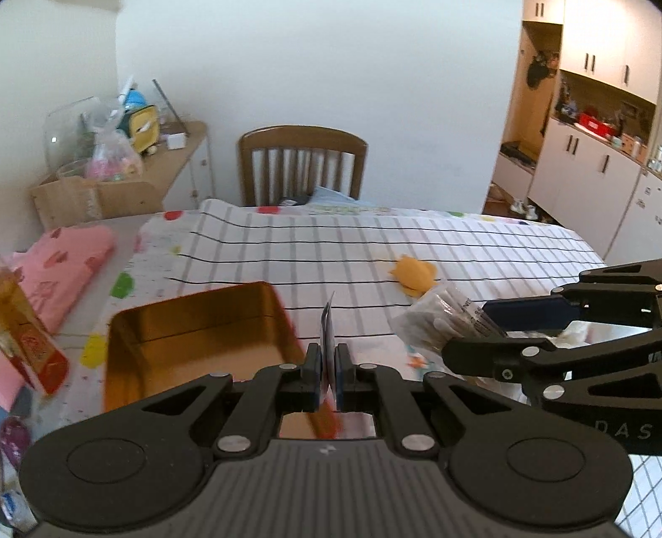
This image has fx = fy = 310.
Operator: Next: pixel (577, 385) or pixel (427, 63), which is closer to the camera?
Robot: pixel (577, 385)
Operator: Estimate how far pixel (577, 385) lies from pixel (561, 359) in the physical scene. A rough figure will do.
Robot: about 16 mm
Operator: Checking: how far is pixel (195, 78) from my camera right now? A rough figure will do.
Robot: about 906 mm
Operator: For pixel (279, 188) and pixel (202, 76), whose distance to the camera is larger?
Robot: pixel (279, 188)
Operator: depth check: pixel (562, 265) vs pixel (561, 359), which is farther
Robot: pixel (562, 265)
